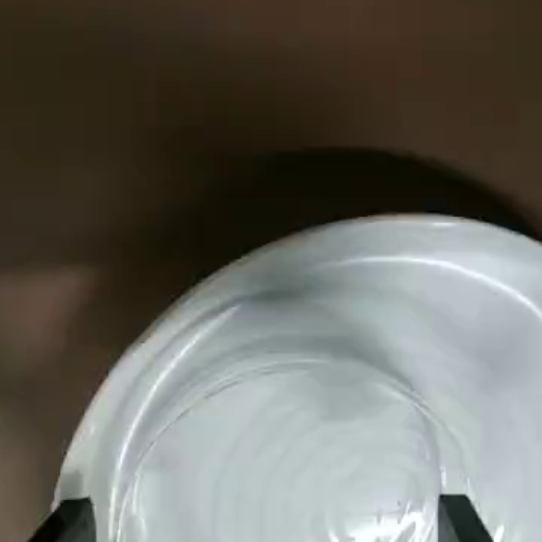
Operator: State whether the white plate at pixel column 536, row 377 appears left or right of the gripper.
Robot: right
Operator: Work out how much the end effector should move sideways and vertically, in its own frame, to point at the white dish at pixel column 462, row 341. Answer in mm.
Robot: 56 mm to the right; 40 mm up
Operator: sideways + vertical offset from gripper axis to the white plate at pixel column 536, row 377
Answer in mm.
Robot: 80 mm to the right; 27 mm up
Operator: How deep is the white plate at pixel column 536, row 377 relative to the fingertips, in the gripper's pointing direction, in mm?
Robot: 26 mm
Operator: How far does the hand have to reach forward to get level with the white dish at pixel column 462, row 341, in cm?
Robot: 2.1 cm
